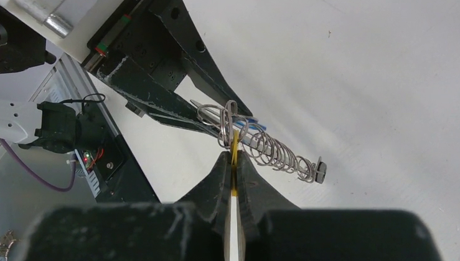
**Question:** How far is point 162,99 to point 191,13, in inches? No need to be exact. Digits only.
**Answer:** 17

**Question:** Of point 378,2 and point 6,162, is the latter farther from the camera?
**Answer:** yes

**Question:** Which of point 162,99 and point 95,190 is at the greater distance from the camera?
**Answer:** point 95,190

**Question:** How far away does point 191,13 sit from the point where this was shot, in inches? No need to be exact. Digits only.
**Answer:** 22

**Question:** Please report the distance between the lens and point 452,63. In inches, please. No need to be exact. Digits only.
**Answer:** 13

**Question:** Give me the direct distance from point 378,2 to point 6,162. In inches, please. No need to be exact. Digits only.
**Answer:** 39

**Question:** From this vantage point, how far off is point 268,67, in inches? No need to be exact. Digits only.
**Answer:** 18

